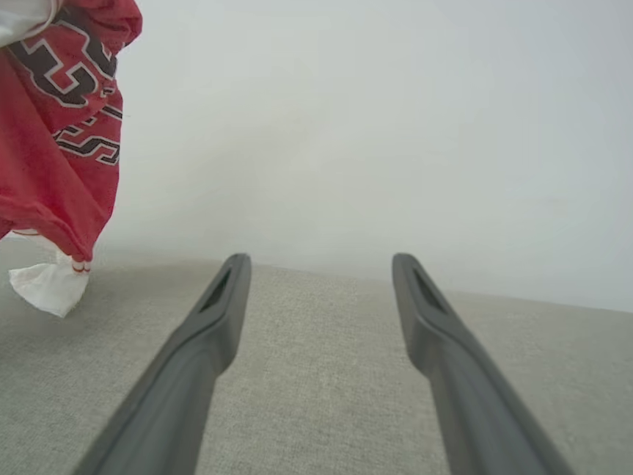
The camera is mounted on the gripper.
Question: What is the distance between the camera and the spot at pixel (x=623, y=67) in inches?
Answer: 17.0 inches.

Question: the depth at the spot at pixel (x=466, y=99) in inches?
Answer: 18.9 inches.

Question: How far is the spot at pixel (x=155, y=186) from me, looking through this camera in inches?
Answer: 24.4 inches.

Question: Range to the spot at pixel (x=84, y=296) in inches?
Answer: 14.3 inches.

